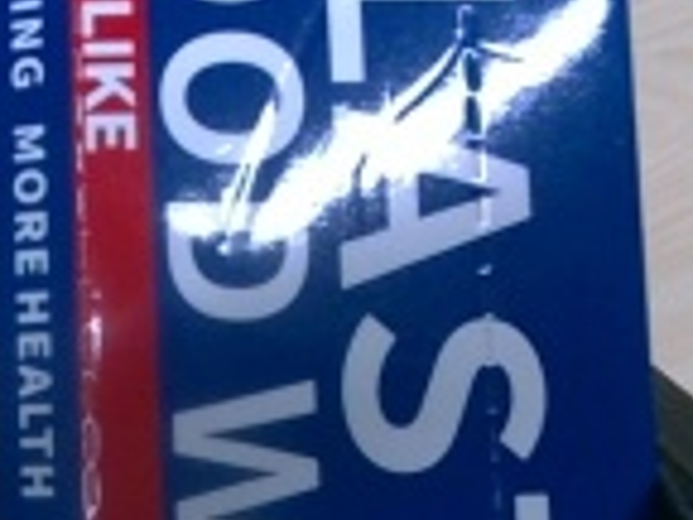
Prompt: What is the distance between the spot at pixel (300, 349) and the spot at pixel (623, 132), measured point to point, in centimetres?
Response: About 3.1 cm

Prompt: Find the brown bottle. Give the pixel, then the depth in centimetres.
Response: Not in frame

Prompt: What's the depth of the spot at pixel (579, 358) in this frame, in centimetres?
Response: About 8.5 cm

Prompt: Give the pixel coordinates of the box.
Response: (295, 344)

